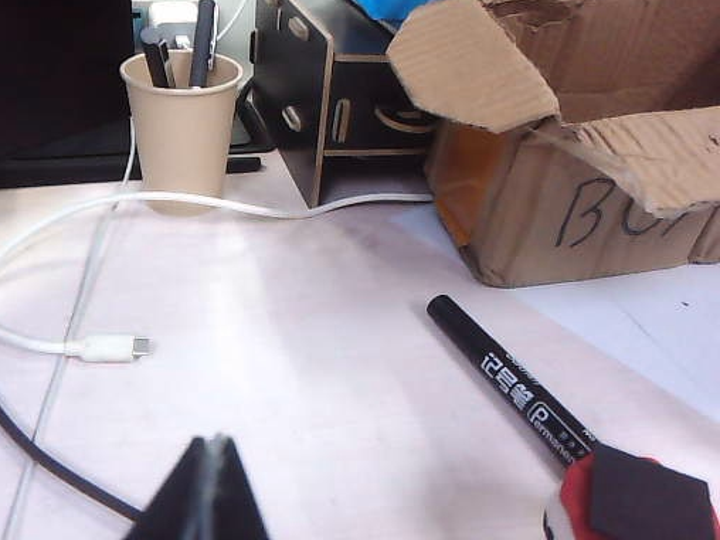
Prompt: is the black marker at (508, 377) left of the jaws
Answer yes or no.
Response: No.

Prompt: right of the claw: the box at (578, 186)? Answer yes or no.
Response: Yes.

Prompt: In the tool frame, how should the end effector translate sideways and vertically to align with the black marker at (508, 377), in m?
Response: 0.114 m to the right, then 0.137 m down.

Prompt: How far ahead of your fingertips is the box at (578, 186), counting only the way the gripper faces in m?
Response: 0.236 m.

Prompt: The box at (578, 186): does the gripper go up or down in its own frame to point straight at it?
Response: Down.

